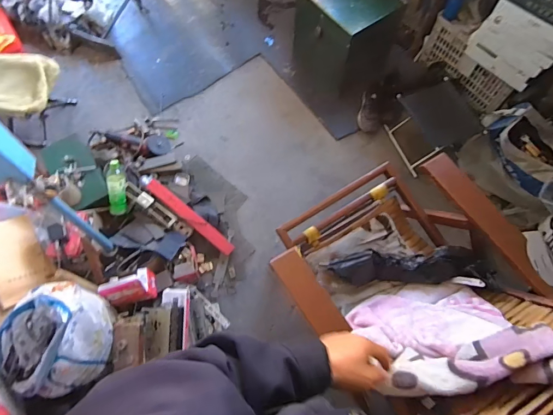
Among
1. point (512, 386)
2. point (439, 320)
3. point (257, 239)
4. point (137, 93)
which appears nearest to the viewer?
point (512, 386)

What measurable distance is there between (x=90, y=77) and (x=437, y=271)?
1.518 metres

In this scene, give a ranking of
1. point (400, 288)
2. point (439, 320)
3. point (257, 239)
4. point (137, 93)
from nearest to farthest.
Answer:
point (439, 320)
point (400, 288)
point (257, 239)
point (137, 93)

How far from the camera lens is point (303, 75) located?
5.236ft

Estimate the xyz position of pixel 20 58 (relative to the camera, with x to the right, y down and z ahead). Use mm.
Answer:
(-921, -534, 1317)

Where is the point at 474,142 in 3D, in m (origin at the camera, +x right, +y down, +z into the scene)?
(0.771, -0.253, 1.490)

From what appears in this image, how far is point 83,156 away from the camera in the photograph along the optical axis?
1.343 m

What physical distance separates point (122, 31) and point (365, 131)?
3.769ft

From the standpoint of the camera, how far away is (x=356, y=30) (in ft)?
4.329

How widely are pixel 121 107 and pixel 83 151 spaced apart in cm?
28.0

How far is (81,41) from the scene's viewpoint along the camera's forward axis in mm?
1603

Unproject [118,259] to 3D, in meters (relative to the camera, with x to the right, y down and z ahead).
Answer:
(-0.519, 0.171, 1.214)

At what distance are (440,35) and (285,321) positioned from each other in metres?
1.263

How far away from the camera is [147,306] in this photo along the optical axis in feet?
3.840

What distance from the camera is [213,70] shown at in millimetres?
1649

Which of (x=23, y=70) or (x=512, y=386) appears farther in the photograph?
(x=23, y=70)

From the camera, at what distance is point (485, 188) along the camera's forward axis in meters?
1.401

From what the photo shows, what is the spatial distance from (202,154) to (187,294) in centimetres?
59.4

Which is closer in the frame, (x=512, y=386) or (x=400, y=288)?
(x=512, y=386)

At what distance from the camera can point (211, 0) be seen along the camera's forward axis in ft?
5.740

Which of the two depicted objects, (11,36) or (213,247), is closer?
(213,247)

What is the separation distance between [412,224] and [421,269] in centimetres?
21.0

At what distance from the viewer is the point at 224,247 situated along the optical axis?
4.328ft
